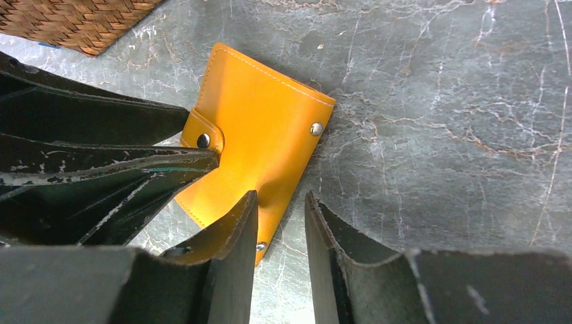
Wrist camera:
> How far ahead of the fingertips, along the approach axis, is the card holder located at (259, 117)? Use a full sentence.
Only counting the approach direction, the card holder located at (259, 117) is forward of the fingertip plane by 0.030 m.
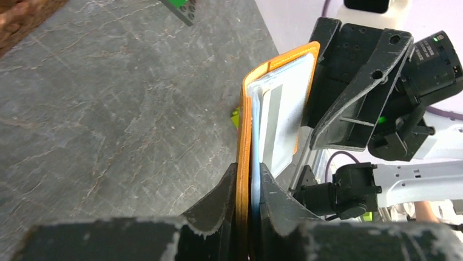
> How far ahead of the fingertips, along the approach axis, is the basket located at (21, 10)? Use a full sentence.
Only counting the approach direction, the basket located at (21, 10) is forward of the fingertip plane by 0.056 m.
